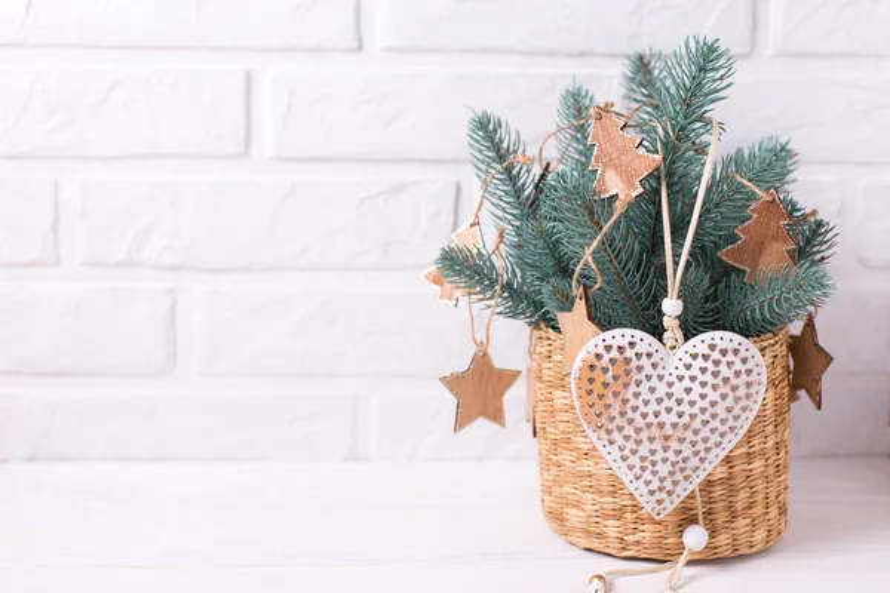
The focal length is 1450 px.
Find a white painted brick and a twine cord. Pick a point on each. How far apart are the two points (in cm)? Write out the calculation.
White painted brick: pixel (264, 224), depth ~ 91.7 cm
Twine cord: pixel (496, 295), depth ~ 76.7 cm
Gap across the image ~ 14.8 cm
Depth gap = 91.7 - 76.7 = 15.0 cm
Total distance = sqrt(gap across the image**2 + depth gap**2) = sqrt(14.8**2 + 15.0**2) = 21.1 cm
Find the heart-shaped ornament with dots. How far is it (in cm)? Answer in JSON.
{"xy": [666, 408], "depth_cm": 72.0}
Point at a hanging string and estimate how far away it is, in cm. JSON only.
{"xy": [677, 277], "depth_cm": 69.8}
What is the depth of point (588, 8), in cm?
89.6
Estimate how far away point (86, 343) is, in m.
0.93
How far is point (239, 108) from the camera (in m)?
0.91
